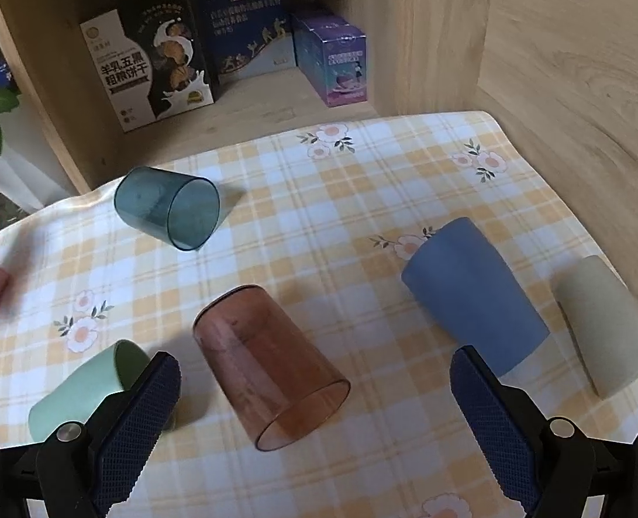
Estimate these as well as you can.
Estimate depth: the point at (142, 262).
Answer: 32.9 cm.
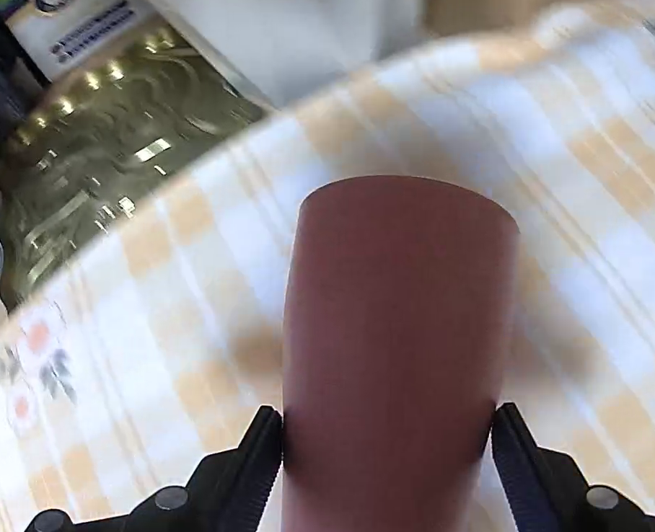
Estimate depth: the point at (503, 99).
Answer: 20.2 cm.
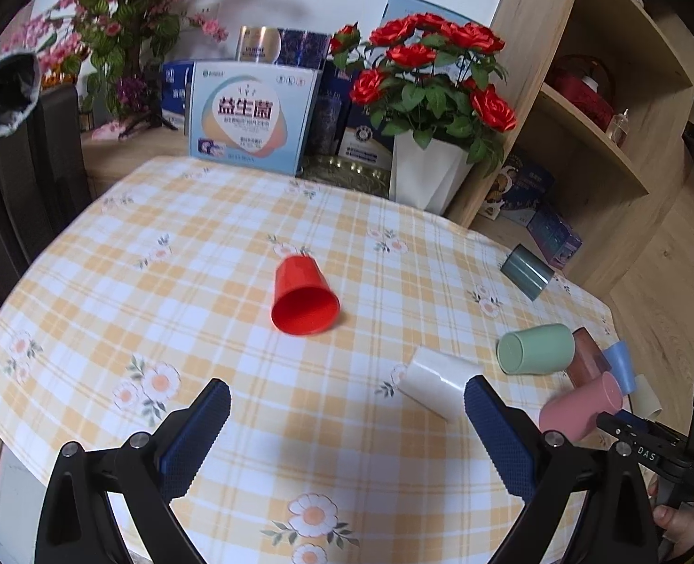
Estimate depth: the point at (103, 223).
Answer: 31.7 cm.
